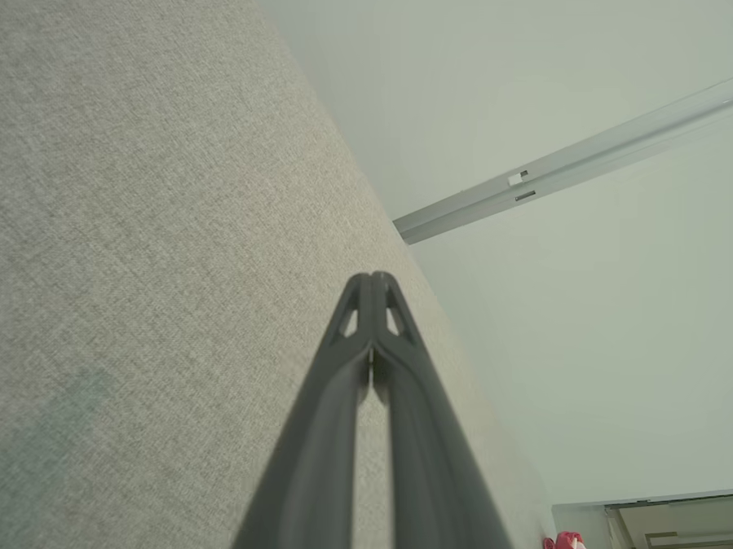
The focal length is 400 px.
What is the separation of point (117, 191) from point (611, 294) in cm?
76.9

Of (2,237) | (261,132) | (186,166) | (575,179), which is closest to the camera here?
(2,237)

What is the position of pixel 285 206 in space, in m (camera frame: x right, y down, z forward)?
(-0.050, -0.042, 0.247)

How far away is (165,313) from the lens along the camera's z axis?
0.16 metres

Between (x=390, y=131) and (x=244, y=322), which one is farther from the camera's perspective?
(x=390, y=131)

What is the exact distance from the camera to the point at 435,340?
39.7cm

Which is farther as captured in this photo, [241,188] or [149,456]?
[241,188]

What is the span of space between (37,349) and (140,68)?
0.448 feet

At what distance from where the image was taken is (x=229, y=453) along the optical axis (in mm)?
164

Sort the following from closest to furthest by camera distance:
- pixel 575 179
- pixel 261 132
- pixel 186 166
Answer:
1. pixel 186 166
2. pixel 261 132
3. pixel 575 179

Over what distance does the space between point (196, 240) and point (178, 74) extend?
0.308ft

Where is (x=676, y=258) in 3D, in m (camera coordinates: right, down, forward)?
(0.500, -0.025, 0.643)

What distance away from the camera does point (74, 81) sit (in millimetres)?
153

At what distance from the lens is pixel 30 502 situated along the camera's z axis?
0.358ft

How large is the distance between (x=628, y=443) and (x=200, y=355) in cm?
102.9

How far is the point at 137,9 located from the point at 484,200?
0.57 m

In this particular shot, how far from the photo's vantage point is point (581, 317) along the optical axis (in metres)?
0.75

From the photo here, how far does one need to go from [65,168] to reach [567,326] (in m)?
0.81

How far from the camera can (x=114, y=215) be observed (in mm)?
152

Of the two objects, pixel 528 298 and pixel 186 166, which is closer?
pixel 186 166

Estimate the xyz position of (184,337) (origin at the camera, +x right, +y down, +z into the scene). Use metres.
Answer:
(-0.074, 0.026, 0.162)

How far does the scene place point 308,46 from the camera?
572mm

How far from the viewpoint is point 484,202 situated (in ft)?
2.19
